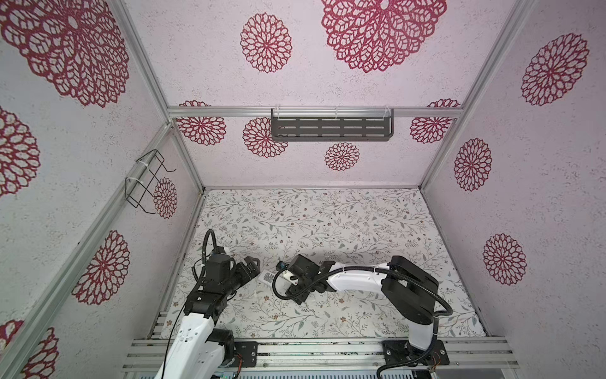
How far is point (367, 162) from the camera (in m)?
1.17
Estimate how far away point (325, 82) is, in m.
0.88
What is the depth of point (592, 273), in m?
0.55
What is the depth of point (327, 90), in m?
0.90
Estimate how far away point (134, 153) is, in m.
0.79
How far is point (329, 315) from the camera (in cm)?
83.3
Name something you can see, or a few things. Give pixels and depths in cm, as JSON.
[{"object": "aluminium base rail", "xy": [321, 355], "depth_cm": 76.4}]
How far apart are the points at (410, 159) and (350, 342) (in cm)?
86.7
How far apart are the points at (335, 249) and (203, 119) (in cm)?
78.3
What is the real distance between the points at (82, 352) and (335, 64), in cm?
113.7
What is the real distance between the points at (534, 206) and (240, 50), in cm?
104.4
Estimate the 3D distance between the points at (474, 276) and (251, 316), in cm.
86.7
